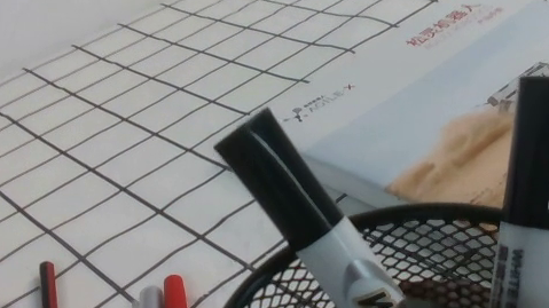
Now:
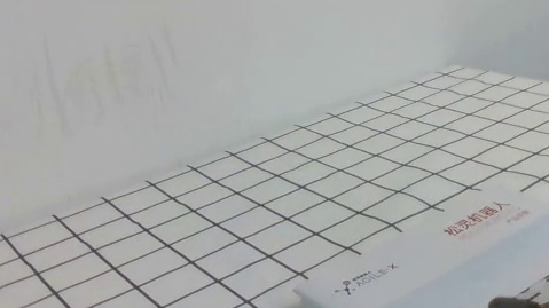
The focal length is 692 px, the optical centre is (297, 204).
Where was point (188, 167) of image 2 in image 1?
[118, 25]
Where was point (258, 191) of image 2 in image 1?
[198, 39]
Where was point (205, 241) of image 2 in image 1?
[140, 96]
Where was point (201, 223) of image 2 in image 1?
[134, 79]
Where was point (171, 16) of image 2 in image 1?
out of view
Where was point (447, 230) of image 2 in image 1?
[410, 41]
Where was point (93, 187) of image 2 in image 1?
[10, 57]
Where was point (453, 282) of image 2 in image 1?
[420, 92]
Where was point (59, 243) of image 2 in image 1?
out of view
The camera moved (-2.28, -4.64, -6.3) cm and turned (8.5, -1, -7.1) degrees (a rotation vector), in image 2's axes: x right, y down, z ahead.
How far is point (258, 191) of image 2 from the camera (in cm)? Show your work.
In image 1: (198, 39)
Lens distortion: small
Corrected for the turn = (198, 39) rotated by (-8.5, 1, 7.1) degrees = (227, 135)
Parallax in y = 135 - 191 = -56 px
Pixels from centre = 135 - 204 = -69 px
Depth = (focal length × move down - pixels from centre × move ahead) / parallax = (692 × (-4.64) - (-69) × (-6.3)) / (-56) = (-3210.88 - 434.7) / (-56) = -3645.58 / (-56) = 65.1 cm
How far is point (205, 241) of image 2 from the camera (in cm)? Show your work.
In image 1: (140, 96)
Lens distortion: small
Corrected for the turn = (140, 96) rotated by (-8.5, 1, 7.1) degrees = (163, 182)
Parallax in y = 182 - 241 = -59 px
Pixels from centre = 182 - 204 = -22 px
Depth = (focal length × move down - pixels from centre × move ahead) / parallax = (692 × (-4.64) - (-22) × (-6.3)) / (-59) = (-3210.88 - 138.6) / (-59) = -3349.48 / (-59) = 56.8 cm
